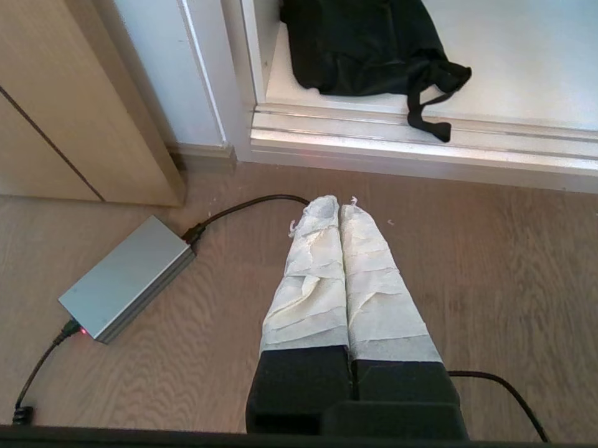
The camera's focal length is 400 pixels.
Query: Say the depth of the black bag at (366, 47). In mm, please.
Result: 808 millimetres.
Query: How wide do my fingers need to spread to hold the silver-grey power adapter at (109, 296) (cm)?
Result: 11.4 centimetres.
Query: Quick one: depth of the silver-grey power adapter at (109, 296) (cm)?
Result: 69.0 centimetres.
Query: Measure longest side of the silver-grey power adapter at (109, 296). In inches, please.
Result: 8.5 inches.
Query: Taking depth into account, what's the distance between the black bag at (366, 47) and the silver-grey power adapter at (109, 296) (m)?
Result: 0.680 metres.
